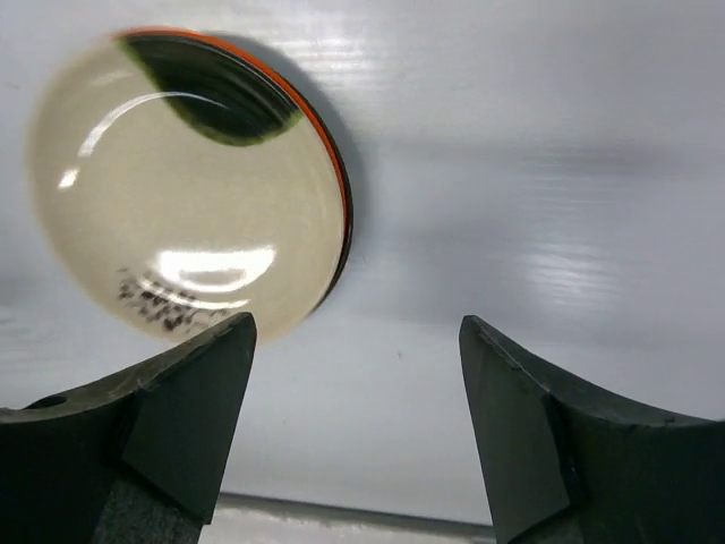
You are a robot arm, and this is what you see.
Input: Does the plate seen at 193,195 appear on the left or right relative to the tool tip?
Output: Left, that's it.
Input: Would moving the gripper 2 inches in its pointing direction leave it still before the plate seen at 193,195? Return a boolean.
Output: true
